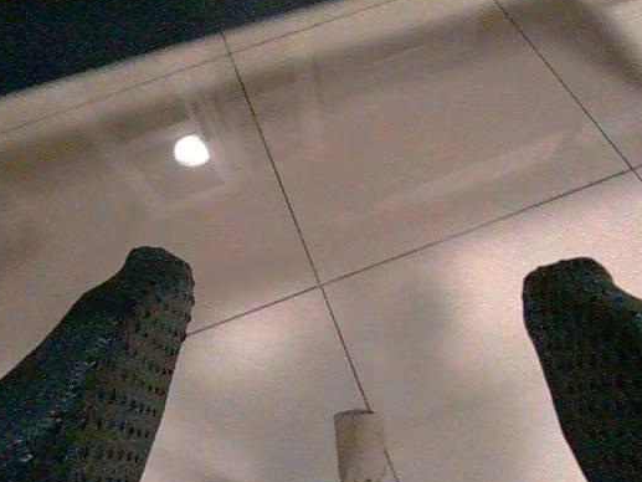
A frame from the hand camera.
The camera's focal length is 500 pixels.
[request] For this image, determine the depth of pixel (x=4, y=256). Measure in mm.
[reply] 891 mm
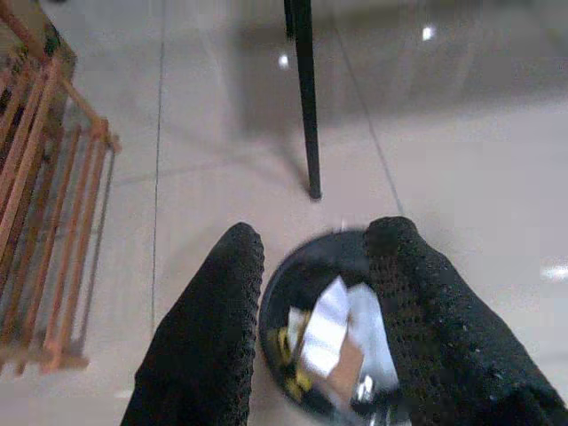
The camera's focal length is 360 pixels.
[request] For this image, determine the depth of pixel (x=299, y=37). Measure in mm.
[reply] 490 mm
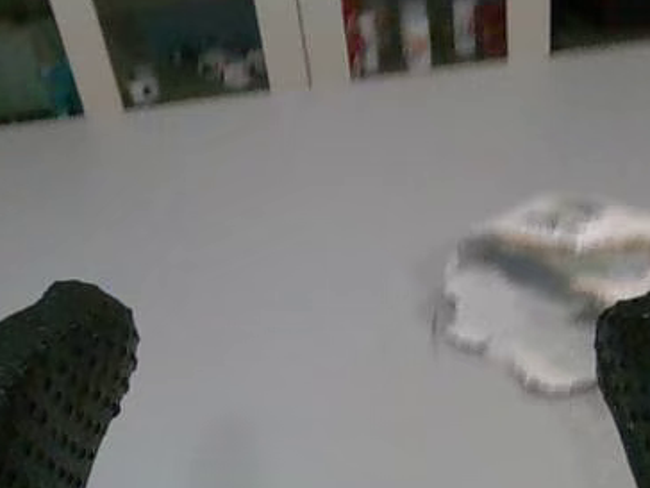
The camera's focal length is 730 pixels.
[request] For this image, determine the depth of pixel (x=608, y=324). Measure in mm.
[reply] 101 mm
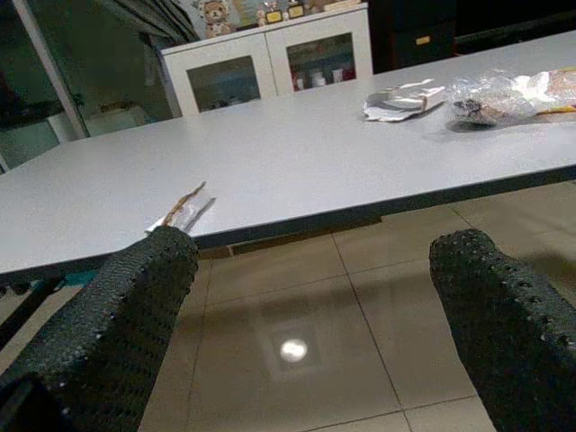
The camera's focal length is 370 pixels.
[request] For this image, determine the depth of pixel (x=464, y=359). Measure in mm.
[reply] 86 mm
